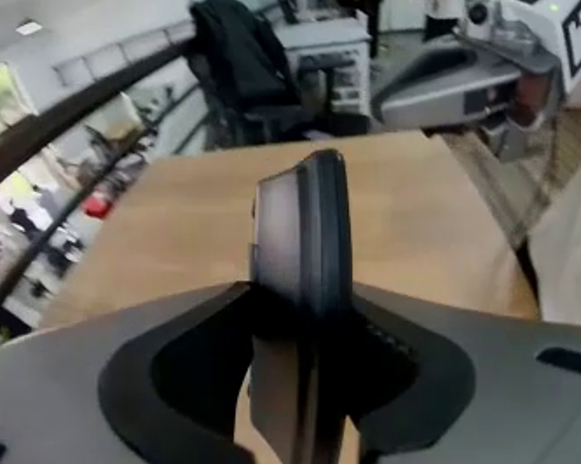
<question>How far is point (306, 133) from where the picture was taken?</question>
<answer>The camera is 129.1 cm from point (306, 133).</answer>
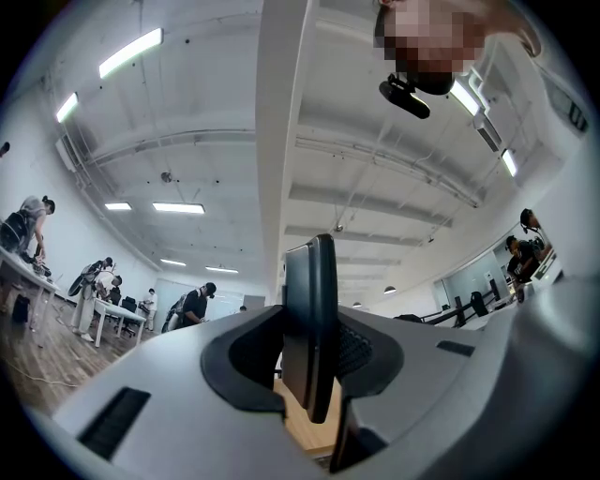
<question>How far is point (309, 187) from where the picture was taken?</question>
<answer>The camera is 301.4 cm from point (309, 187).</answer>
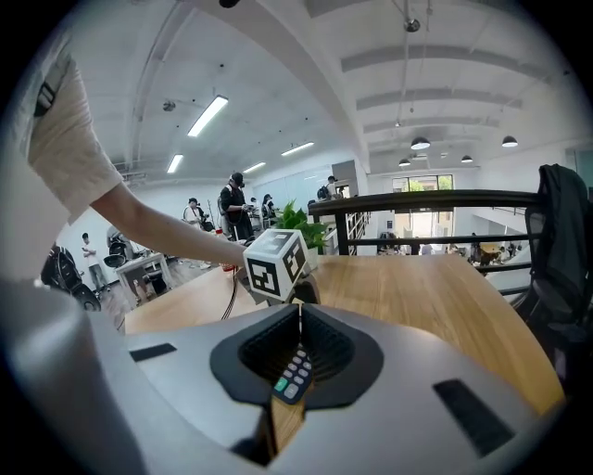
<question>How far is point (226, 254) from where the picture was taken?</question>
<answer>The camera is 28.3 cm from point (226, 254).</answer>
